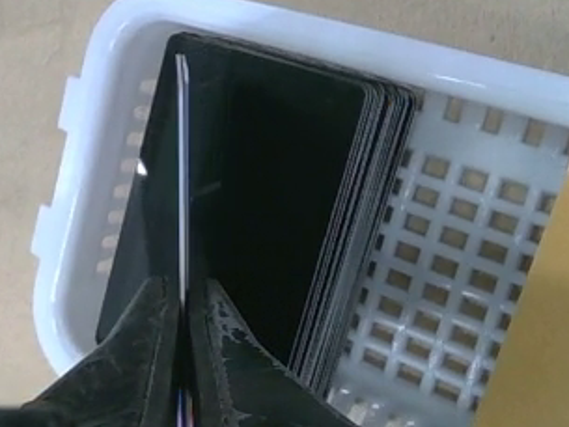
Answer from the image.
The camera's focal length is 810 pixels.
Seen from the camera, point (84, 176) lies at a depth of 20.3 centimetres.
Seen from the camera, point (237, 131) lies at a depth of 19.0 centimetres.
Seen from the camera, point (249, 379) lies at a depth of 9.5 centimetres.
